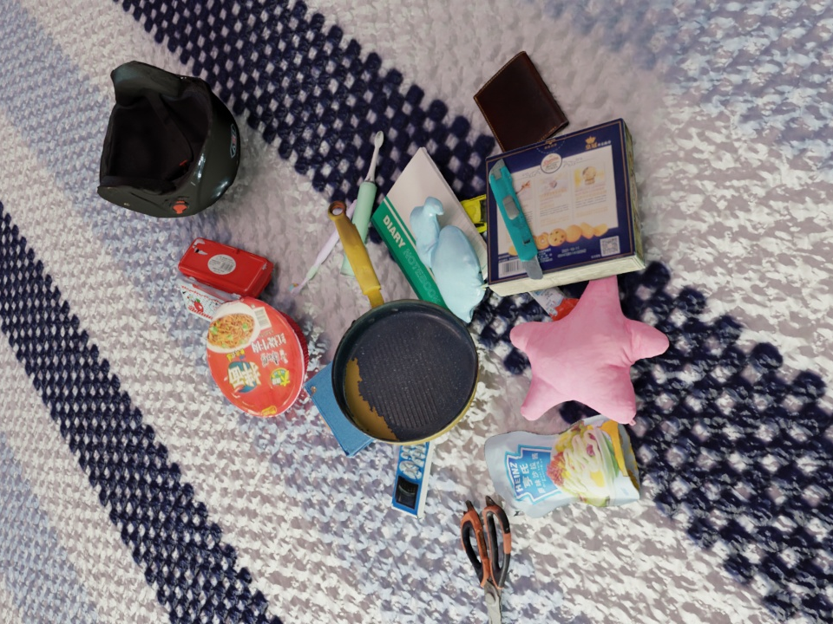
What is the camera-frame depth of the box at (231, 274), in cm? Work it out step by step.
Edges: (177, 269), (273, 269)
Real size across the line of sight: about 16.4 cm
Size in pixels = 273 - 177 = 96 px
Focal length: about 800 px
Distance from the camera = focal length * real size / size in pixels = 800 * 16.4 / 96 = 136.7 cm
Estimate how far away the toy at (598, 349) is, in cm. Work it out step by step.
Edges: (510, 339), (668, 340)
Real size across the line of sight: about 18.6 cm
Size in pixels = sqrt((668 - 510)^2 + (340 - 339)^2) = 158 px
Distance from the camera = focal length * real size / size in pixels = 800 * 18.6 / 158 = 94.2 cm
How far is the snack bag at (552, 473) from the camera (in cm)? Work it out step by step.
Edges: (491, 481), (634, 454)
Real size across the line of sight: about 17.7 cm
Size in pixels = sqrt((634 - 491)^2 + (481 - 454)^2) = 146 px
Distance from the camera = focal length * real size / size in pixels = 800 * 17.7 / 146 = 97.0 cm
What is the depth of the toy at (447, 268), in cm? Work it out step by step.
Edges: (411, 210), (471, 320)
Real size across the line of sight: about 16.2 cm
Size in pixels = sqrt((471 - 411)^2 + (320 - 210)^2) = 125 px
Distance from the camera = focal length * real size / size in pixels = 800 * 16.2 / 125 = 103.7 cm
